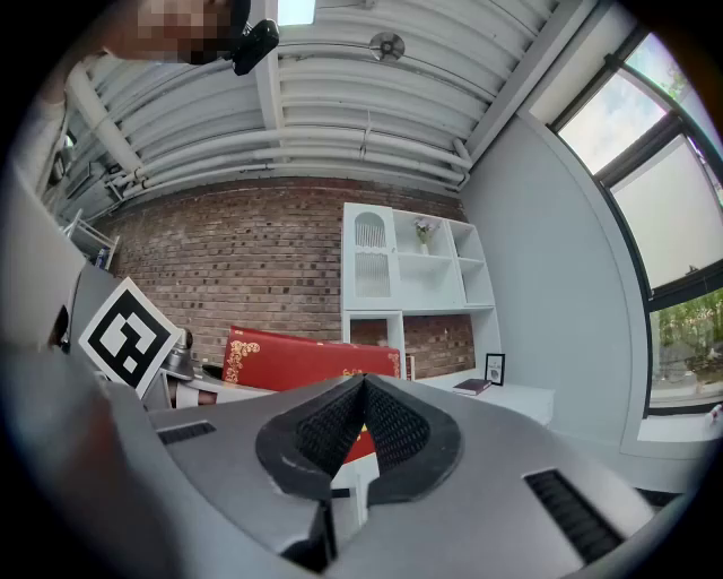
**Give the pixel coordinates of a red book. If it isn't there, say "None".**
306,361

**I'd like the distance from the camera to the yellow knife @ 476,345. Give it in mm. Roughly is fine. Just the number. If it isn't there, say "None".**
None

**Work out whether point 310,320 or point 389,189 is the more distant one.**
point 389,189

**Determine the distance from point 485,277 to point 208,255. Give it in mm. Roughly is fine. Just the number.**
2057

